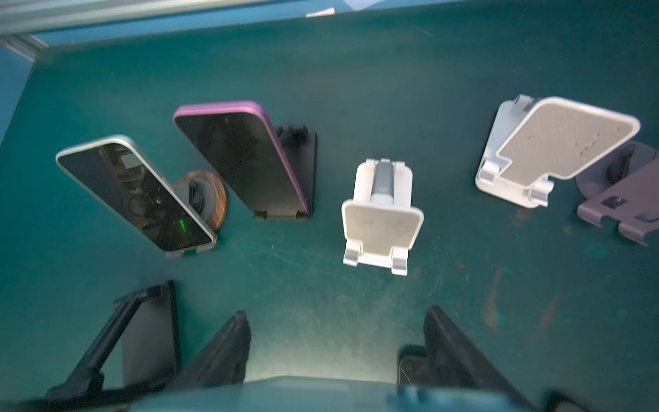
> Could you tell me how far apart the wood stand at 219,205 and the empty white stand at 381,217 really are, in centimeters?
22.2 centimeters.
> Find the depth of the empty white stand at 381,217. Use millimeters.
191 millimeters.
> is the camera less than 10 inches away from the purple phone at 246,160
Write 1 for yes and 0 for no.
1
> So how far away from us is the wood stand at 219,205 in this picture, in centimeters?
30.8 centimeters.
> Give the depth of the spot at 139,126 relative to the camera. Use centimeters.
37.9 centimeters.
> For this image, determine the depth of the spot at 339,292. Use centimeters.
26.5 centimeters.
